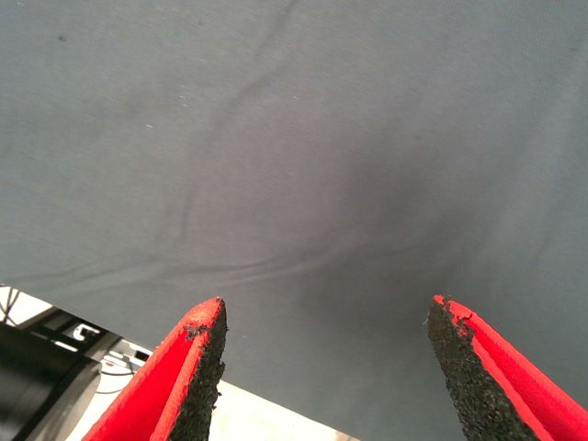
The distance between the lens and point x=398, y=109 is 173 millimetres.
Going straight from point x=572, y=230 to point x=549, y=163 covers 41 millimetres.
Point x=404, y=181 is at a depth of 185 millimetres.
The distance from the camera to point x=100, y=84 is 175 millimetres.
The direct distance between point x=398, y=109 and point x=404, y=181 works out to 36 millimetres.
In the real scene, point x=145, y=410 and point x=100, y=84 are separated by 170 millimetres, point to point.
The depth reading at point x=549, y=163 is 178 millimetres.
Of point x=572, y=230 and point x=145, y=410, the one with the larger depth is point x=572, y=230.
